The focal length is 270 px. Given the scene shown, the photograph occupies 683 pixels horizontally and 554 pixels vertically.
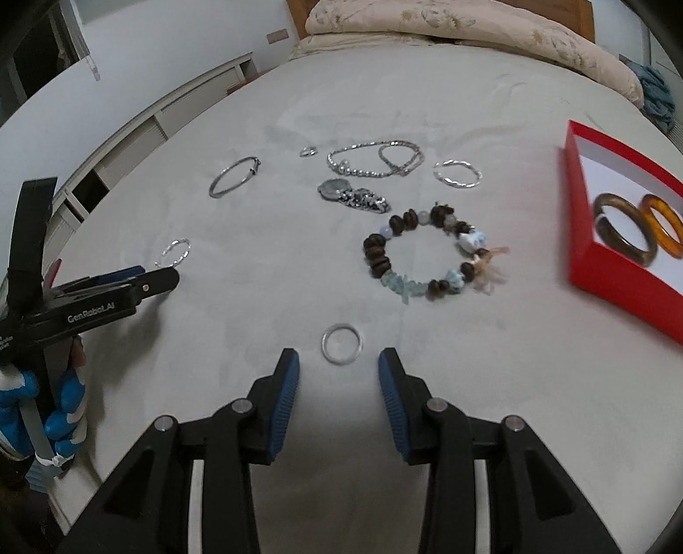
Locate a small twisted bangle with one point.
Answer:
(456, 172)

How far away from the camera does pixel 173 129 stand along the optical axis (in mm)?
1119

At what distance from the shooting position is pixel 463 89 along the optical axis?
1.066 feet

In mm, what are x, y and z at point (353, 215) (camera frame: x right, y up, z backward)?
(9, 43, -183)

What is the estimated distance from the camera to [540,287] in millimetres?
121

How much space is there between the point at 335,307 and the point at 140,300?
0.437 feet

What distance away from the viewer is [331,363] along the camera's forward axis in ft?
0.41

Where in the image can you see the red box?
[622,270]

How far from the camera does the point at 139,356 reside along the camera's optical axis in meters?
0.15

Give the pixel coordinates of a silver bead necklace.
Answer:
[373, 162]

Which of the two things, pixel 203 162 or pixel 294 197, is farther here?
pixel 203 162

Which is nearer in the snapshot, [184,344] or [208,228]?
[184,344]

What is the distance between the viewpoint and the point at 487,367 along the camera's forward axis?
0.11 m

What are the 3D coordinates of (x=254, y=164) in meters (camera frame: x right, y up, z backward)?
(-0.099, 0.129, -0.275)

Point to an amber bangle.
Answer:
[666,224]

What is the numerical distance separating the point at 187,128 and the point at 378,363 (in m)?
0.83

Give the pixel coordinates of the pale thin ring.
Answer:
(341, 342)

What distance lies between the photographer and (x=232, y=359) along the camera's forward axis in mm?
137

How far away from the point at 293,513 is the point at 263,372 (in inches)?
2.95

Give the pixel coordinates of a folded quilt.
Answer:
(452, 23)

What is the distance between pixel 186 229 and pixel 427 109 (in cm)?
31.5

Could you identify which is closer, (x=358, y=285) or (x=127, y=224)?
(x=358, y=285)

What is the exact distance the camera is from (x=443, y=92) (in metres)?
0.32
